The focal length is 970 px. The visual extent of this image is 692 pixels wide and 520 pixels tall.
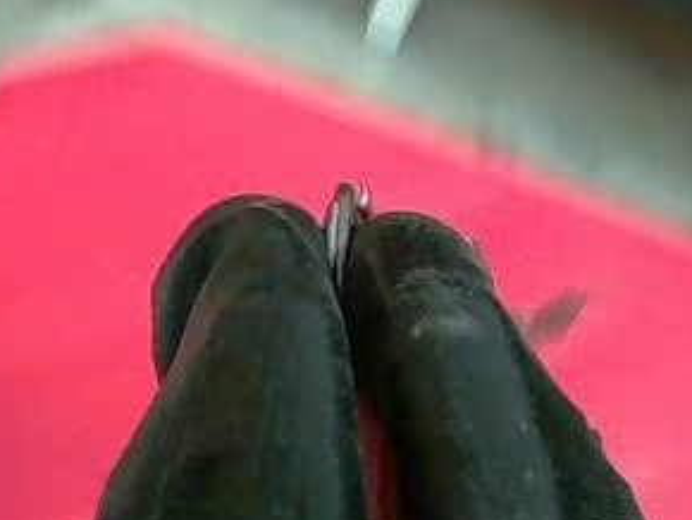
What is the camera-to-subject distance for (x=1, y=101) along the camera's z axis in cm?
25.0

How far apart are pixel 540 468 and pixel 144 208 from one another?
0.630 feet

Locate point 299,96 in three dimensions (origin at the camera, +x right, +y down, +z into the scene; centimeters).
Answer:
(-1.4, -4.8, 27.8)

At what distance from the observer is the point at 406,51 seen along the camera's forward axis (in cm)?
98.0

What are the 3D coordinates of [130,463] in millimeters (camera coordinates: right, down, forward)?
(-14, 13, 63)

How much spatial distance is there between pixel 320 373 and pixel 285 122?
0.699 ft

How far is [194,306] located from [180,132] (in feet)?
0.627

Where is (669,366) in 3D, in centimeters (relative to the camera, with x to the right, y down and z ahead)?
(8.5, 2.8, 26.6)

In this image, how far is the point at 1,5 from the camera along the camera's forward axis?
2.830 feet

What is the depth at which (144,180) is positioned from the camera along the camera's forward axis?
24.6 cm

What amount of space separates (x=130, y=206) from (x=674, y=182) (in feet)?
2.709

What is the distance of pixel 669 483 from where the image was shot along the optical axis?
0.806 feet

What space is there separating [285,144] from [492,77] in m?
0.762

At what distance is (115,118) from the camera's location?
10.06 inches

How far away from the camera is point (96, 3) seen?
2.943 ft

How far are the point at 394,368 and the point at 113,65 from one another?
0.217m

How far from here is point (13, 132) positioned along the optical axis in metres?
0.245

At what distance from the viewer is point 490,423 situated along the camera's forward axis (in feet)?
0.210
